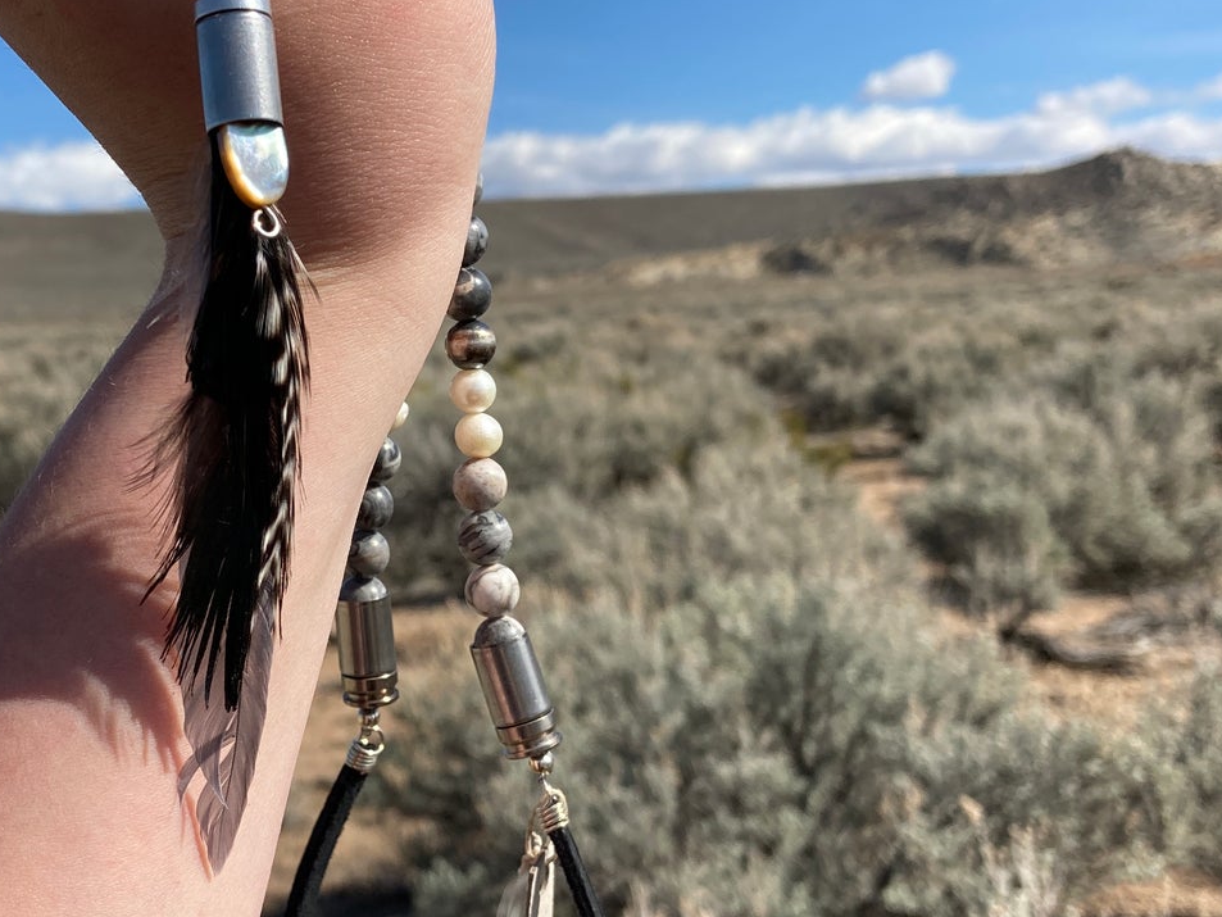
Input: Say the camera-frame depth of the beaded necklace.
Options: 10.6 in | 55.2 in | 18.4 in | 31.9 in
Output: 10.6 in
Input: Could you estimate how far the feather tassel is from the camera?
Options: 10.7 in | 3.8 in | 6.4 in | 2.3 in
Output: 10.7 in
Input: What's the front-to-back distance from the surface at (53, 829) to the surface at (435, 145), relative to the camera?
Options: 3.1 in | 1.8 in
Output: 1.8 in
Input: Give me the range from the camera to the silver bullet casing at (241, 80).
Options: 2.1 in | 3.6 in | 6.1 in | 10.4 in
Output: 10.4 in
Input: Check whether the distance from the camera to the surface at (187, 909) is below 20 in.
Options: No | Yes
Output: Yes
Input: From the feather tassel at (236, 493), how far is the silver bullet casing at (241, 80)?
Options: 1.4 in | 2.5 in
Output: 2.5 in
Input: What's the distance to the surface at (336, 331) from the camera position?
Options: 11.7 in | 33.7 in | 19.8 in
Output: 11.7 in
